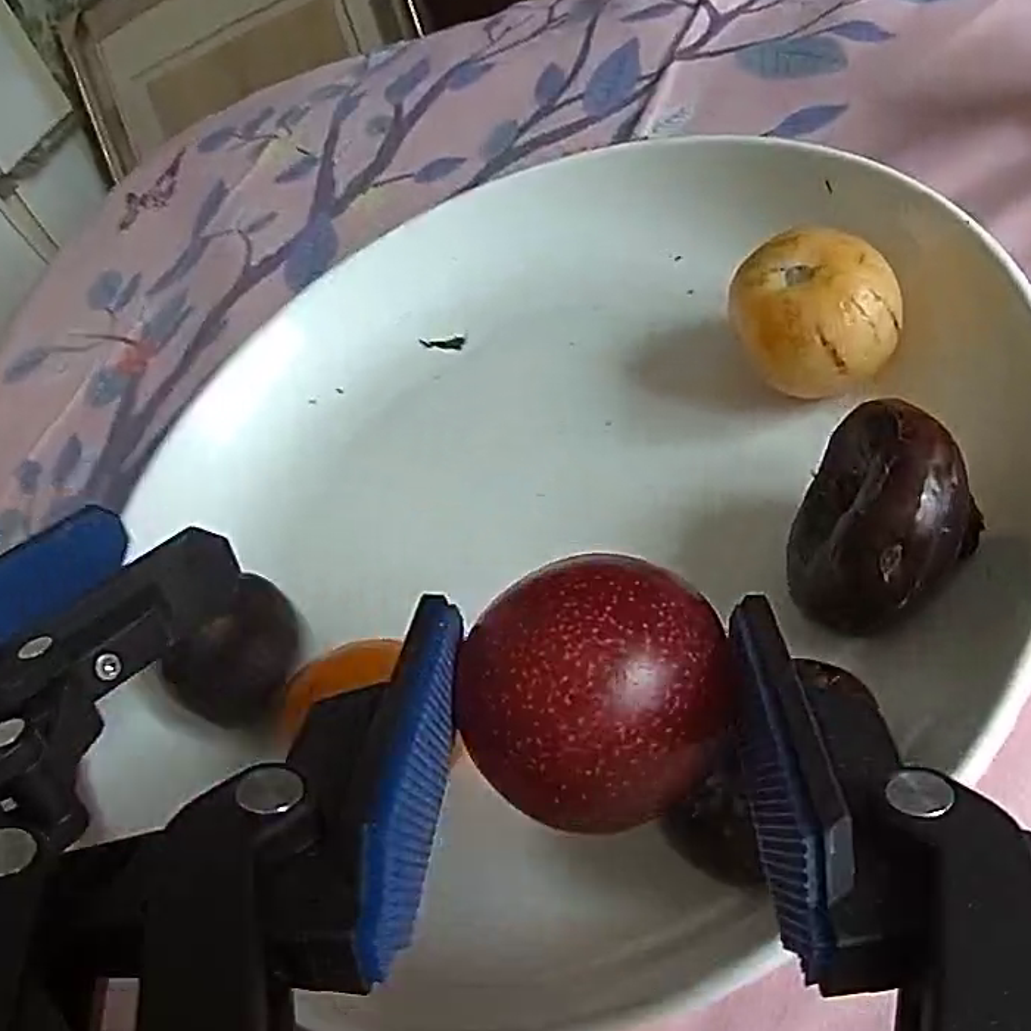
If the red fruit at [595, 691] slides left in the image, does the sideways gap between it and the yellow fruit at [815, 311] get smaller?
A: yes
B: no
Answer:
B
Looking at this photo, which side of the red fruit at [595, 691] holds the yellow fruit at [815, 311], left or right?
A: right
B: left
Answer:
A
A robot reported the red fruit at [595, 691] as the less distant object compared with the yellow fruit at [815, 311]. Was that report accurate?
A: yes
B: no
Answer:
A
To drag a selection box from the center of the red fruit at [595, 691] to the center of the yellow fruit at [815, 311] in top-origin pixel coordinates, would the y displacement be negative or positive?
A: positive
B: negative
Answer:
B
